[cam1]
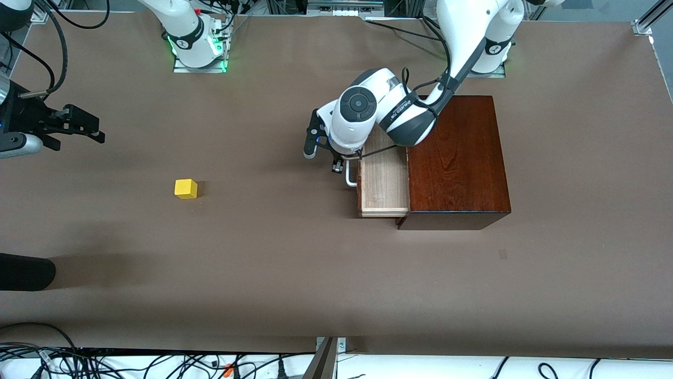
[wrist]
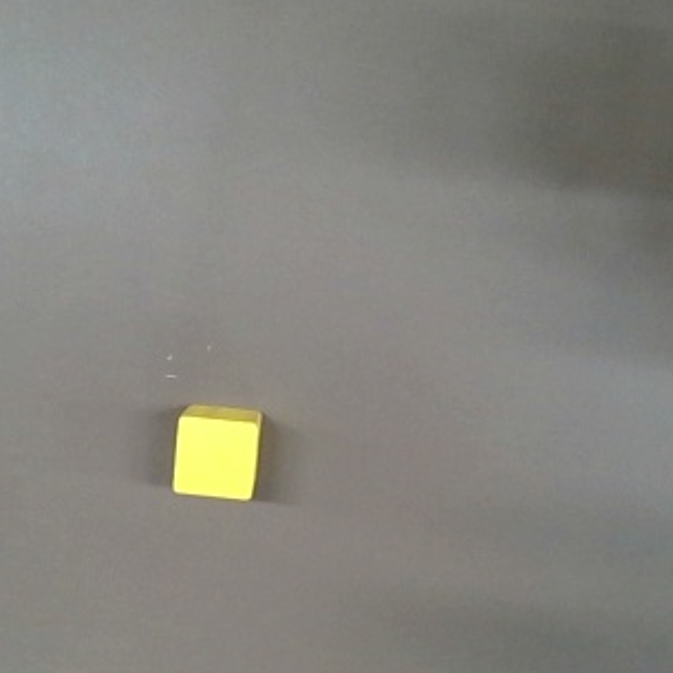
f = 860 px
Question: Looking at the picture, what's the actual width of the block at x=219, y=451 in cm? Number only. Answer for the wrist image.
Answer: 5.4

